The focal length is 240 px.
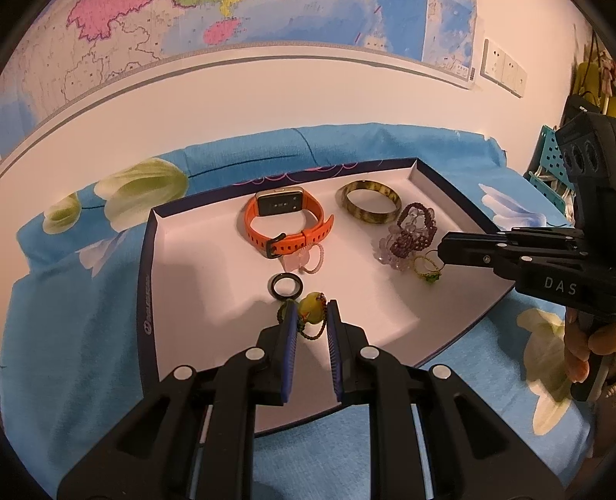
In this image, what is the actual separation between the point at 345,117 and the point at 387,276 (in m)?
0.222

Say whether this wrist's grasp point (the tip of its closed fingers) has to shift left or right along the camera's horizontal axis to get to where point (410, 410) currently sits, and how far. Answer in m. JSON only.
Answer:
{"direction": "right", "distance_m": 0.028}

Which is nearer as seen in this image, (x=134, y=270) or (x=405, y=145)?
(x=134, y=270)

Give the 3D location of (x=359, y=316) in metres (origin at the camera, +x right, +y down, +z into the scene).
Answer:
(0.033, 0.046, 0.151)

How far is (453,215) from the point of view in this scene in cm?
22.6

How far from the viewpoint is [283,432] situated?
0.100 meters

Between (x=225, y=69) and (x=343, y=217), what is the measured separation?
0.204 meters

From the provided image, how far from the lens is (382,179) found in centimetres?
25.6

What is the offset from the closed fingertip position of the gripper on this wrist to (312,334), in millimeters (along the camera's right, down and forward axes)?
(2, 17, 5)

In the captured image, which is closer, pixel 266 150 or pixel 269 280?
pixel 269 280

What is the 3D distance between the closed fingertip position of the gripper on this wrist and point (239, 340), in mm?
50

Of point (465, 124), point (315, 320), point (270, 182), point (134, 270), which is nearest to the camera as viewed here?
point (315, 320)

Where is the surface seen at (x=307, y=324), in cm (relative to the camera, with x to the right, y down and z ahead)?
(-0.1, 4.6, 13.7)

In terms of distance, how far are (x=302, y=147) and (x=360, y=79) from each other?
12.5 centimetres

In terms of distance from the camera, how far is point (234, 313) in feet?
0.484

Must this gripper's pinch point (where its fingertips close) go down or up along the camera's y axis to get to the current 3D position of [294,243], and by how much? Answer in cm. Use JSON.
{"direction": "up", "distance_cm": 3.8}

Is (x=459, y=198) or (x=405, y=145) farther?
(x=405, y=145)

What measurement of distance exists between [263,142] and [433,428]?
0.931 ft

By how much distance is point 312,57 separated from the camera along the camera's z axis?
0.681 feet

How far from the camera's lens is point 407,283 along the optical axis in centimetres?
17.0

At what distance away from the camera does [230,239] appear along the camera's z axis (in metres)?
0.190

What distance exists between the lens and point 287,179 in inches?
8.43

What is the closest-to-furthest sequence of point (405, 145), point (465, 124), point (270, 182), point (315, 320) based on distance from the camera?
point (315, 320) → point (270, 182) → point (405, 145) → point (465, 124)

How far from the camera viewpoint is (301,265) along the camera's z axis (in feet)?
0.566

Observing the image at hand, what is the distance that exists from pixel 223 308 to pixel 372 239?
0.132 m

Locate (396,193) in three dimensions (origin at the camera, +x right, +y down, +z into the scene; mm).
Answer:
(91, -57, 233)
